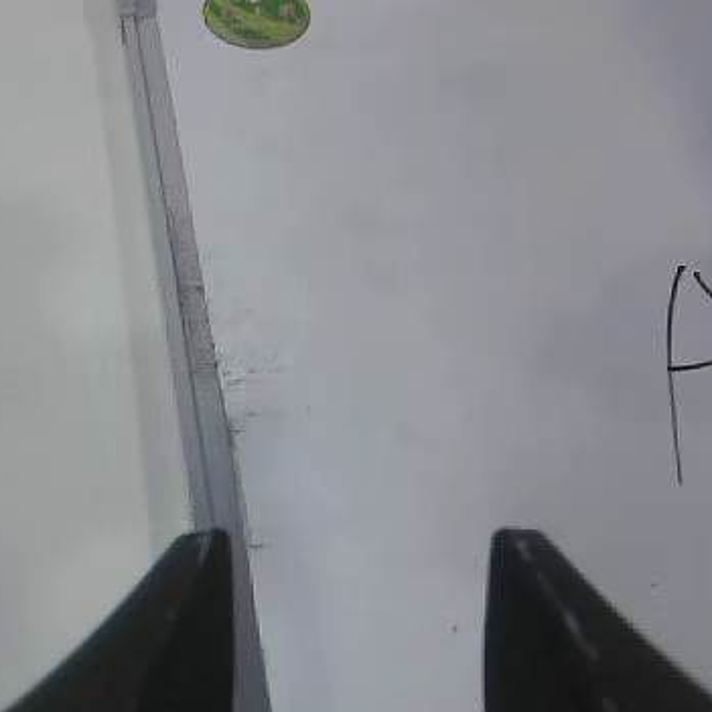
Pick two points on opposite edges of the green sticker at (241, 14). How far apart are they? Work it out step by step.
Real size ~ 5.4 cm
Edges: (203, 14), (309, 14)
Size in pixels = 309 - 203 = 106 px
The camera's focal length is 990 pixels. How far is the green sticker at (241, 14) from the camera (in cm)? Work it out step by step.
Distance from the camera = focal length * real size / size in pixels = 990 * 5.4 / 106 = 50.4 cm
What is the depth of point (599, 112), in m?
0.490
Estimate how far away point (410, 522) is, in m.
0.359
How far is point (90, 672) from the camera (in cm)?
8.5
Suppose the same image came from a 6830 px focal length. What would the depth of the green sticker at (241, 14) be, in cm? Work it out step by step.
Distance from the camera = focal length * real size / size in pixels = 6830 * 5.4 / 106 = 347.9 cm
